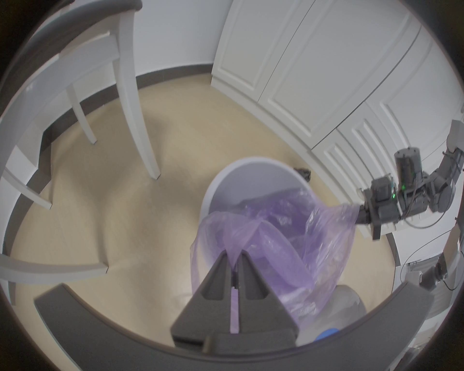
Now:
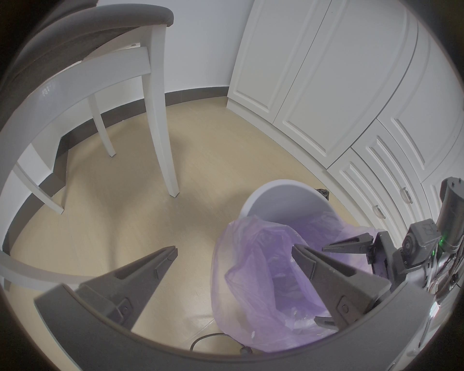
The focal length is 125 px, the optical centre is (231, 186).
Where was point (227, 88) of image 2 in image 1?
[211, 65]
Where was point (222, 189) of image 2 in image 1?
[204, 169]
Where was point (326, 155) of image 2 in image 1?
[311, 135]
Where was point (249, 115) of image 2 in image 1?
[233, 93]
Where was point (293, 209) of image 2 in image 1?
[269, 187]
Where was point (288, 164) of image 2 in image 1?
[272, 144]
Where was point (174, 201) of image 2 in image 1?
[156, 184]
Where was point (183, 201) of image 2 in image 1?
[165, 182]
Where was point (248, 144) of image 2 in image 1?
[232, 123]
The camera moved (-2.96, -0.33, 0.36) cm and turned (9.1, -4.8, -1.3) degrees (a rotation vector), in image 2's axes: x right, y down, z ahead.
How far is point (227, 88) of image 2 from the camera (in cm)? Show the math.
Same point in image 1: (211, 65)
Lens distortion: too large to triangulate
Estimated depth ≈ 92.5 cm
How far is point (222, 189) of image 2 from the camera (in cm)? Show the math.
Same point in image 1: (204, 169)
Lens distortion: small
Corrected for the turn = (204, 169) rotated by (-9.1, 4.8, 1.3) degrees = (215, 189)
Parallax in x = 215 - 222 = -7 px, too small to triangulate
Estimated depth ≈ 45.9 cm
